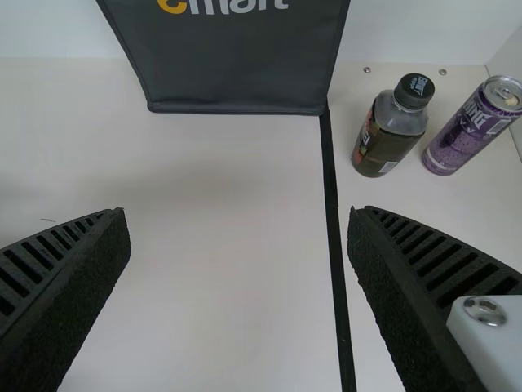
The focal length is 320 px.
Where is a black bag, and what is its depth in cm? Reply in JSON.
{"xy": [204, 56], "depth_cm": 44.6}
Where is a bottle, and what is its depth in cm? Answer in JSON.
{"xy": [395, 122], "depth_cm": 38.3}
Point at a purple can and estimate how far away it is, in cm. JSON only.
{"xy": [493, 106], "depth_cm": 36.7}
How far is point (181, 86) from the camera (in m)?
0.50
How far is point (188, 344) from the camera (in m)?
0.39
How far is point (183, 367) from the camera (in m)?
0.38
